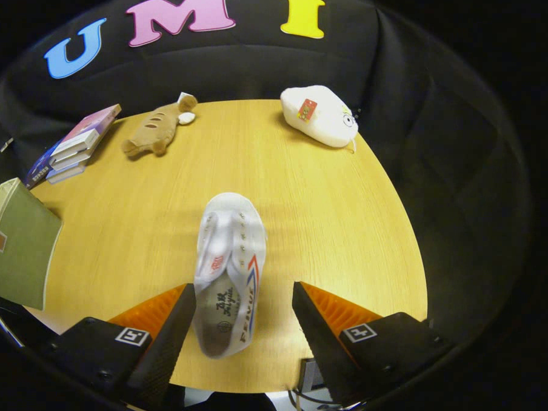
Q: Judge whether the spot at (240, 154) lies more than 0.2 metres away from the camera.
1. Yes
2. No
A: 1
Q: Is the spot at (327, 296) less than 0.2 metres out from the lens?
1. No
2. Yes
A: 2
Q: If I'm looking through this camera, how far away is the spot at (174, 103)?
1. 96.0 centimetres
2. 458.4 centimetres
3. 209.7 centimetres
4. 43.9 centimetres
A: 4
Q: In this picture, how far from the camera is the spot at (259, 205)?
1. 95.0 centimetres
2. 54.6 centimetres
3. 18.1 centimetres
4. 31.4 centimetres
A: 4
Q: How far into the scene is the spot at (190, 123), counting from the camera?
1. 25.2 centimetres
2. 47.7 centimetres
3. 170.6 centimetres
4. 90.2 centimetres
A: 2
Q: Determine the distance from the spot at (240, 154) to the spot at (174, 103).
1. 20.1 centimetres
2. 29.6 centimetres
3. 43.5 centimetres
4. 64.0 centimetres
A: 2
